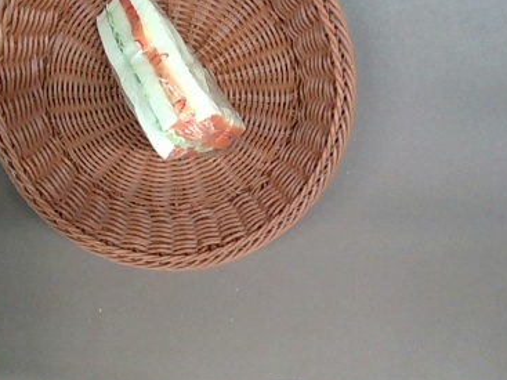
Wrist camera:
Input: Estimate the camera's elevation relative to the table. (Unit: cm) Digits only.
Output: 48.1
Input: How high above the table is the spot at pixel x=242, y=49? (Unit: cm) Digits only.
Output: 1.7
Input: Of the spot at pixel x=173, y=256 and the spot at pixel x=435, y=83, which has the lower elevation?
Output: spot at pixel x=435, y=83
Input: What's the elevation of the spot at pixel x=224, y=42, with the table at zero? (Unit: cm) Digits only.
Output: 1.9
